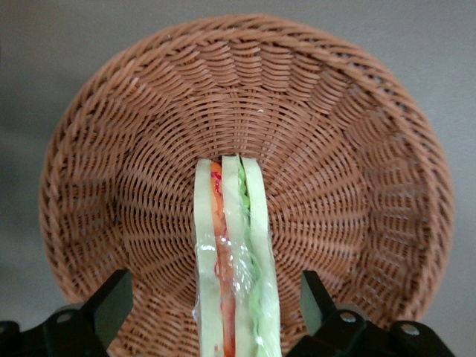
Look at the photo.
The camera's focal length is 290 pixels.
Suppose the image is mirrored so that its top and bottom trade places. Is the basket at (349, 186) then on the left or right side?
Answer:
right
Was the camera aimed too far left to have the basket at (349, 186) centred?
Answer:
yes
